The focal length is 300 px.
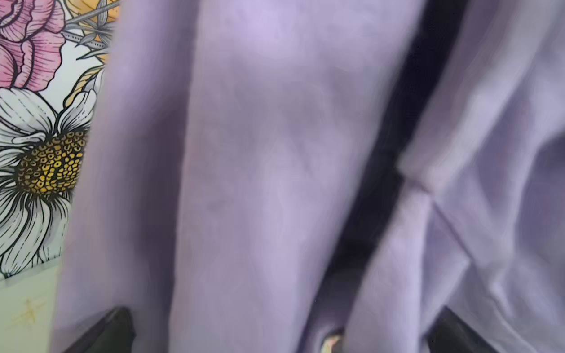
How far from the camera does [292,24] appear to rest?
2.39 inches

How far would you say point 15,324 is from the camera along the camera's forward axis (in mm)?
361

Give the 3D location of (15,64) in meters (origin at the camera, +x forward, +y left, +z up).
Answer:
(0.315, 0.286, 0.113)

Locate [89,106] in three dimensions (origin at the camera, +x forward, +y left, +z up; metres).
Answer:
(0.385, 0.250, 0.085)

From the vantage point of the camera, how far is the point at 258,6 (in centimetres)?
5.9

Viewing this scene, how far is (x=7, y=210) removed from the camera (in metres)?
0.38

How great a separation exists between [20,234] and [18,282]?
5.7 cm

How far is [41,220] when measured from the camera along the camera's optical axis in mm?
414

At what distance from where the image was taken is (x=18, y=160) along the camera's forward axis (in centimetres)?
36.1

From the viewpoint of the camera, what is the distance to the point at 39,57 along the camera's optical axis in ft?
1.07

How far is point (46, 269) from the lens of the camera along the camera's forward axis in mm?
429

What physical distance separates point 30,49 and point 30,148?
0.11 metres

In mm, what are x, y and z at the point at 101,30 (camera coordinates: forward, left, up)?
(352, 218, 165)

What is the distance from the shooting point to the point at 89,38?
1.140 ft
